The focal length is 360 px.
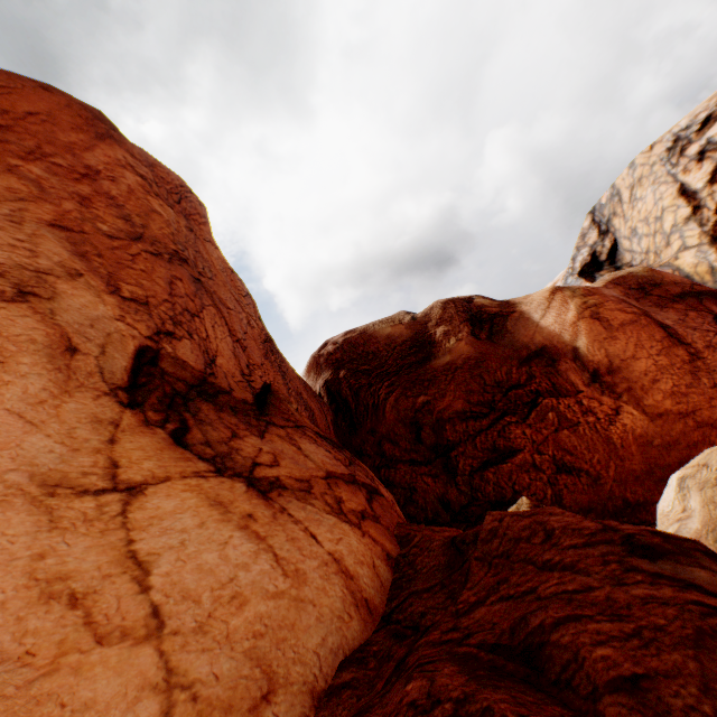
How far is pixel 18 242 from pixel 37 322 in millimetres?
1696

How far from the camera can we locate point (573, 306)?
49.7 ft

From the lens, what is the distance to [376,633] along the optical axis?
407 cm

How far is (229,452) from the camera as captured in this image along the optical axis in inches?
220

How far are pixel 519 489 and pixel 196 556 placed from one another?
13.0 meters

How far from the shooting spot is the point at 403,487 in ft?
50.5

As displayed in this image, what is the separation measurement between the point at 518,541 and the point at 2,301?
6.71m

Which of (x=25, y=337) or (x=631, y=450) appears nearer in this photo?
(x=25, y=337)

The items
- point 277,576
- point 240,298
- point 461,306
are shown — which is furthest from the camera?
point 461,306

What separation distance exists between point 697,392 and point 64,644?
17.6 meters

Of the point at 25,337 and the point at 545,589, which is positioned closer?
the point at 545,589

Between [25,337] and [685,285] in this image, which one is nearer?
[25,337]

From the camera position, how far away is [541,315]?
16000 millimetres

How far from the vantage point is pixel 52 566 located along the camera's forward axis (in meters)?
3.08

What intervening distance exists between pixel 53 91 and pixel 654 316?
20.8 m

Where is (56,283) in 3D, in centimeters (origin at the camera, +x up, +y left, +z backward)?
(111, 452, -536)

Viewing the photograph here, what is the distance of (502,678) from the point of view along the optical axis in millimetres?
2156

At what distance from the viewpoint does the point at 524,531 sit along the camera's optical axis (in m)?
3.49

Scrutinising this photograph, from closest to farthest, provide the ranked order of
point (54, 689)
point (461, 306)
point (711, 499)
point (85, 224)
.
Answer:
point (54, 689) → point (85, 224) → point (711, 499) → point (461, 306)

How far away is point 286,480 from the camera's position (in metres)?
5.62

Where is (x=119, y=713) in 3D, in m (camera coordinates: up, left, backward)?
(-2.59, 1.75, -2.62)

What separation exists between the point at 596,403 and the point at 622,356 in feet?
6.88

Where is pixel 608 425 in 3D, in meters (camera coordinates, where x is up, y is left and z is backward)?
(-2.44, -9.18, -13.15)
